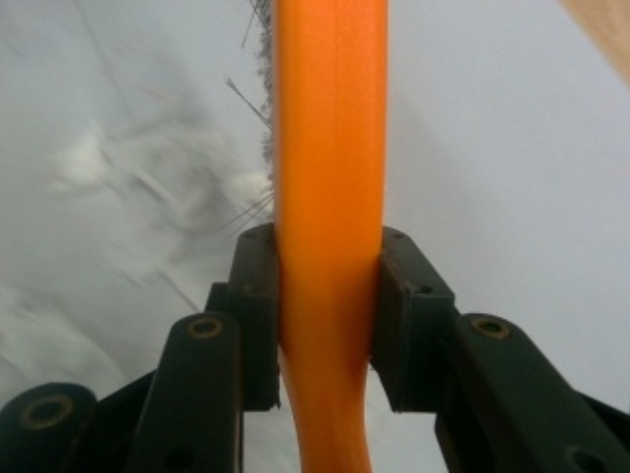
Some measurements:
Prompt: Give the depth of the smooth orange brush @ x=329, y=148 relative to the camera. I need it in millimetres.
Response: Somewhere near 83 millimeters.

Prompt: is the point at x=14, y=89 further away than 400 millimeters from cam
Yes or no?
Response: no

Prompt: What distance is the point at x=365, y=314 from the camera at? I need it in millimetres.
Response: Roughly 92 millimeters.

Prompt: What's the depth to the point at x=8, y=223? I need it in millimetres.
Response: I'd estimate 200 millimeters.

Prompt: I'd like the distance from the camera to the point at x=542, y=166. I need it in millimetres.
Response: 265 millimeters, roughly.

